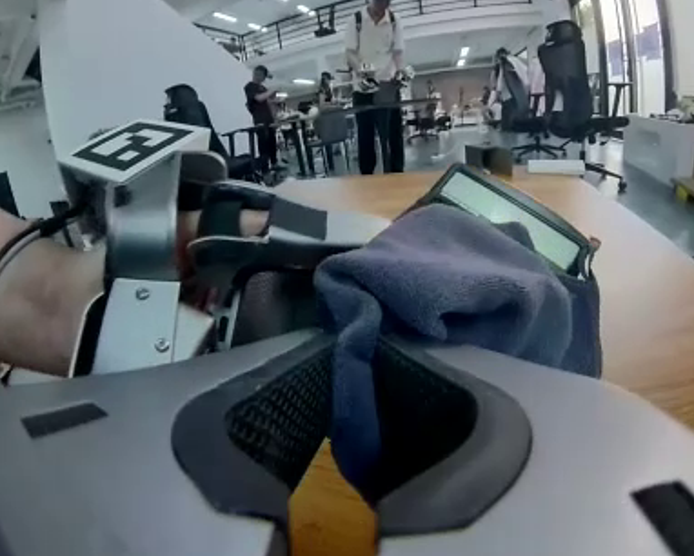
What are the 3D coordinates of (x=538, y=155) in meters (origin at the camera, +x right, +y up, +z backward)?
(2.100, 1.211, -2.359)

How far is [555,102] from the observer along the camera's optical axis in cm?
137.8

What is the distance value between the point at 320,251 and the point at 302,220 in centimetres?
1.7

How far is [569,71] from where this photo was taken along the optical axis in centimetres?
112.5

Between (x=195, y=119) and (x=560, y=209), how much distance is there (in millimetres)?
2041

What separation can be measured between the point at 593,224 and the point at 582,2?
5.50 metres

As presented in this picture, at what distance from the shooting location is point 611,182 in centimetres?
152.9

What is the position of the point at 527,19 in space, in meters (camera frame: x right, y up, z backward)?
(3.671, 4.851, -3.135)

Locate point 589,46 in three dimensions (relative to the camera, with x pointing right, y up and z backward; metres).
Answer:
(3.953, 3.363, -2.350)

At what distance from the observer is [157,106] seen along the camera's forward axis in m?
2.61

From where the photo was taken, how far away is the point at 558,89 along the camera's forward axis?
4.237 feet

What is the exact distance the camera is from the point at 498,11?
3.22 m

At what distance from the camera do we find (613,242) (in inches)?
12.49

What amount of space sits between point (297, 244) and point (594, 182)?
8.357 ft

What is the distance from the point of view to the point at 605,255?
0.30 metres

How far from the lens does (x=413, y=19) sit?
3.82 metres
